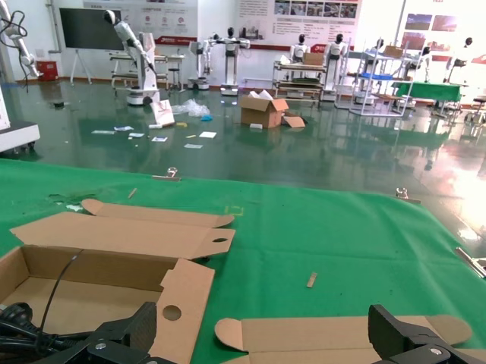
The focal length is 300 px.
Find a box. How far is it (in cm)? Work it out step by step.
Pixel: (260, 111)
Endpoints: (241, 110), (281, 114)
Apparent span = √((281 - 241)² + (114 - 110)²) = 40 px
Actual span ≈ 55.1 cm
Depth = focal length × actual span / apparent span = 300 × 55.1 / 40 = 413.2 cm
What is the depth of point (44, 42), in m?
5.475
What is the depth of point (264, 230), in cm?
57.1
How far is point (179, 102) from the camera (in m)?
5.043
